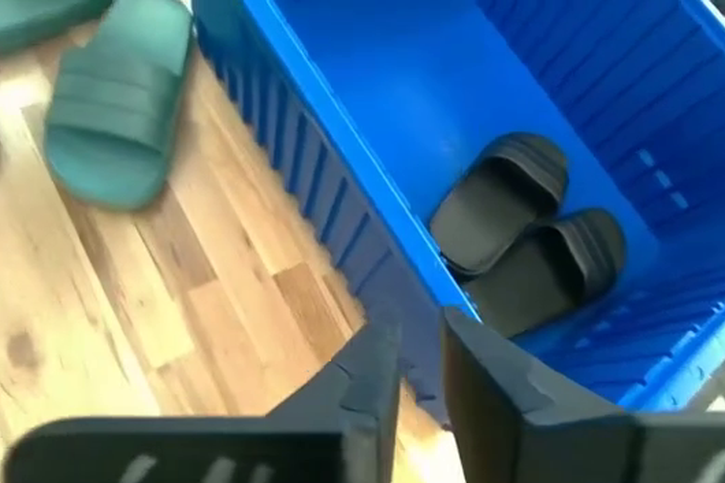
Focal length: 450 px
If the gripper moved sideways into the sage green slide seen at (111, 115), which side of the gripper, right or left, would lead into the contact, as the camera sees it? Left
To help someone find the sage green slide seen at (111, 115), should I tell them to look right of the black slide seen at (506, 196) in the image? No
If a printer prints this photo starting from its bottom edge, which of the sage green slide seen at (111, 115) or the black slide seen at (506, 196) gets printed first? The black slide
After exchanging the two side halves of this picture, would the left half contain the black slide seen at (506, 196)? Yes
